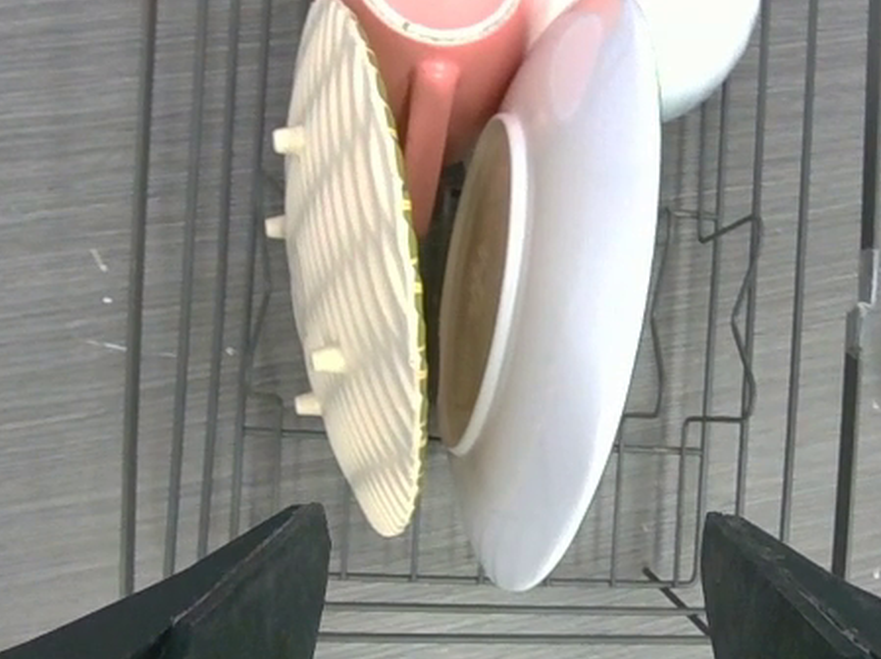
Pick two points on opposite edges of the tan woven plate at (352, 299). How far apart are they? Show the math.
Real size ≈ 16.7 cm
Opposite edges: (308, 16), (389, 536)
Apparent size = √((389 - 308)² + (536 - 16)²) = 526 px
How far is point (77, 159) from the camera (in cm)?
36.6
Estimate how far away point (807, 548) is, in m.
0.427
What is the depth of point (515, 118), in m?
0.251
